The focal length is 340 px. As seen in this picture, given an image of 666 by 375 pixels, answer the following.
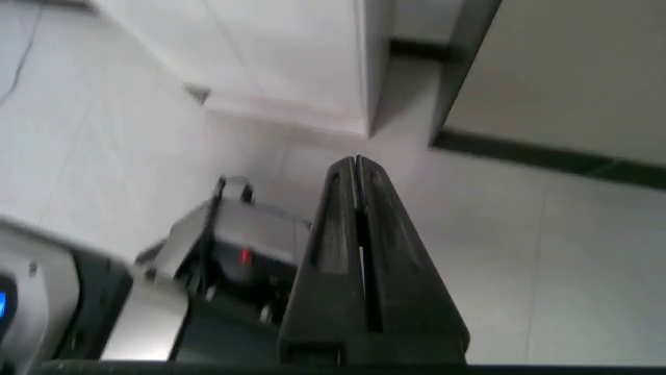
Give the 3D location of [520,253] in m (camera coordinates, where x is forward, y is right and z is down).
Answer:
(1.003, 0.556, 0.200)

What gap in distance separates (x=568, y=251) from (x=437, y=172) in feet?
1.449

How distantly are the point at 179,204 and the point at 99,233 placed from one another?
277 millimetres

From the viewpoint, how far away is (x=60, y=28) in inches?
44.55

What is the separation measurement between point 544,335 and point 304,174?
824mm

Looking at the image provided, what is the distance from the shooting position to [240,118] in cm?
107.4

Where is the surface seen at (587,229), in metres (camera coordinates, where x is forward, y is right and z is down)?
(0.994, 0.746, 0.129)

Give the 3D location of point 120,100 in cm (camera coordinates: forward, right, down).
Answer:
(110.6, -68.3, -27.5)

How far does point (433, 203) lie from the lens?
1.018 meters

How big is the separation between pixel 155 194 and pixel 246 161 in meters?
0.306

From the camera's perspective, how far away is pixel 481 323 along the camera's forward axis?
3.154ft

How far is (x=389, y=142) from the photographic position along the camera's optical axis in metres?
1.036

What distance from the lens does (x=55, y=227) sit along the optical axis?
1088 mm

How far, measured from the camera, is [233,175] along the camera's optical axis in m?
1.067

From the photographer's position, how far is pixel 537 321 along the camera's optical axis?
0.958 meters

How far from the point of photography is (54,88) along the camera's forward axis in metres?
1.125

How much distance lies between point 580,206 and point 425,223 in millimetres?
455

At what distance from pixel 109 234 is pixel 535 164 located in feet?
4.297
